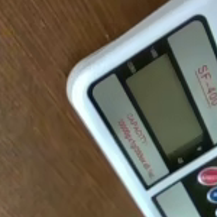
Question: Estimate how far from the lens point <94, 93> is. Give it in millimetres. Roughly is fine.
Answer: 202mm

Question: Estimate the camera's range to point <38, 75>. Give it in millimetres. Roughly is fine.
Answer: 204mm

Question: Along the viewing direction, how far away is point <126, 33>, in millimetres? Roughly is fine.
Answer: 203mm

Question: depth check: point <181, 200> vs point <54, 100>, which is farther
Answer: Point <181, 200>

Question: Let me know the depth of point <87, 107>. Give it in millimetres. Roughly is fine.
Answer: 204mm

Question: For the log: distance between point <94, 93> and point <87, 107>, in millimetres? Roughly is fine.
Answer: 7mm

